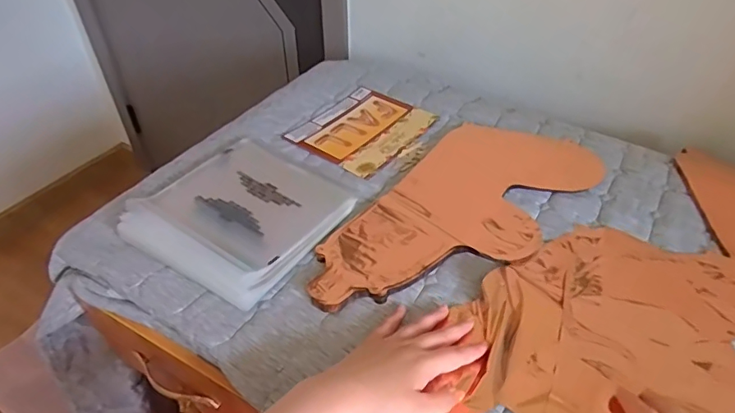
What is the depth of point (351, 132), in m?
0.77
